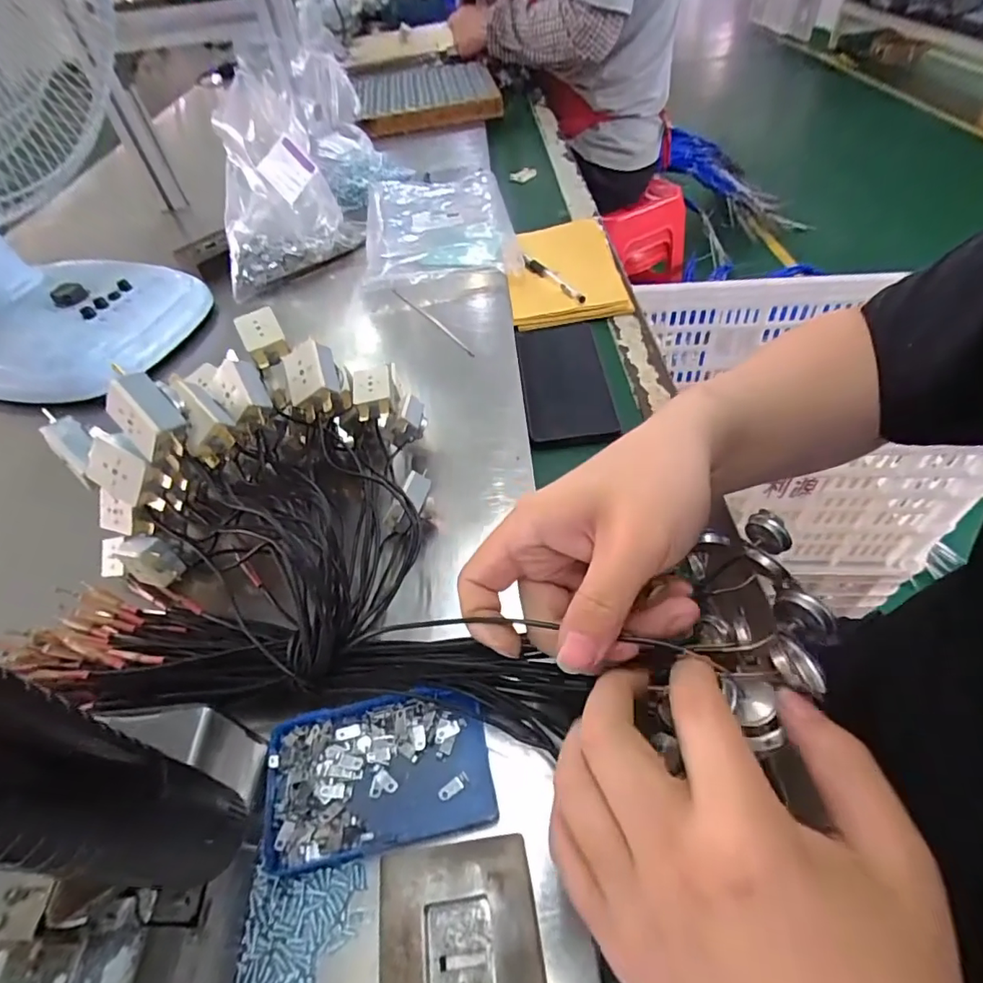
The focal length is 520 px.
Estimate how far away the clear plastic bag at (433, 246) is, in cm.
67.8
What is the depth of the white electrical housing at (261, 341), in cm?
36.0
